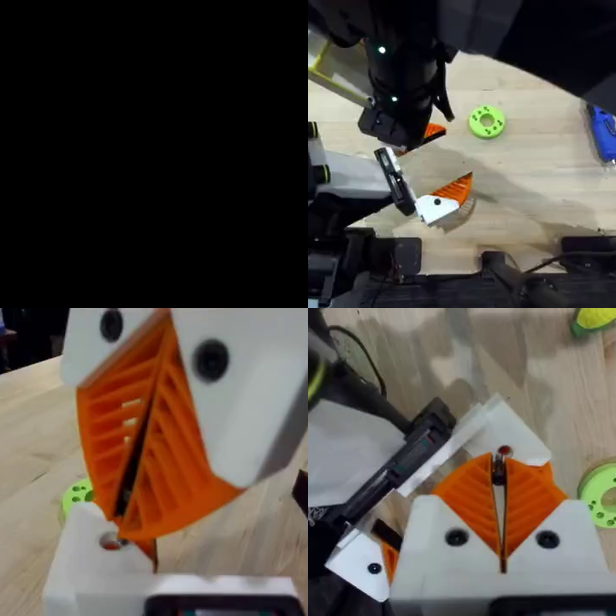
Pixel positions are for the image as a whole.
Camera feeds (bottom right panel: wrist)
camera range to the spot at pixel (x=571, y=583) (cm): 9.7
the spot at pixel (x=483, y=354) distance to camera (cm): 35.1
camera-to-spot at pixel (x=602, y=531) distance (cm): 42.6
viewer distance to the spot at pixel (x=481, y=380) (cm): 36.2
camera-to-spot at pixel (x=465, y=534) distance (cm): 12.2
